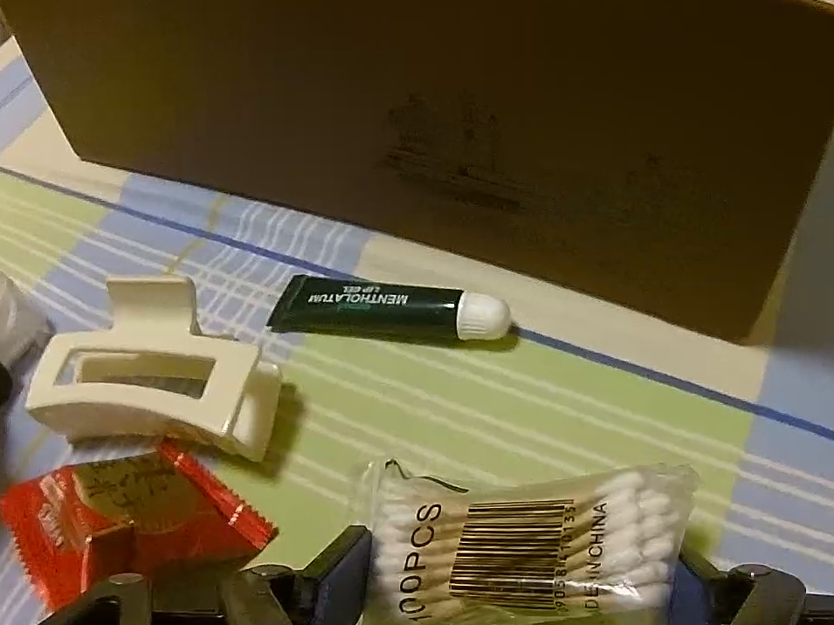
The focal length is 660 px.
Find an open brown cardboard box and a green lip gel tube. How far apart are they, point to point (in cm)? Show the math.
Open brown cardboard box: at (424, 86), depth: about 16.3 cm
Green lip gel tube: at (381, 309), depth: about 20.2 cm
Offset in the image plane: about 5.9 cm
Depth offset = 20.2 - 16.3 = 3.9 cm
Straight-line distance = sqrt(offset in the image plane^2 + depth offset^2) = sqrt(5.9^2 + 3.9^2) = 7.1 cm
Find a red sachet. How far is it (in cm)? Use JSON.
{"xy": [119, 523], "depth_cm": 13.6}
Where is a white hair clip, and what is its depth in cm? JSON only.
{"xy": [154, 383], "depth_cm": 18.0}
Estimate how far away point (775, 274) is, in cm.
17.0
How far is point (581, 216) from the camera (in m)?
0.18
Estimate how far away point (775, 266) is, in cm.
16.7
